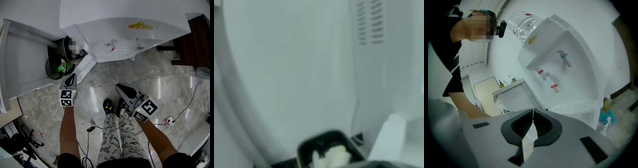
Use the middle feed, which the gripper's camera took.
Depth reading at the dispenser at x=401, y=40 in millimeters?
Its depth is about 171 mm.

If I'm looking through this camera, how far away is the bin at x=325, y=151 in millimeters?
I'd estimate 459 mm.

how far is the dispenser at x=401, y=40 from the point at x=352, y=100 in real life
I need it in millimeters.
It comes to 377 mm.

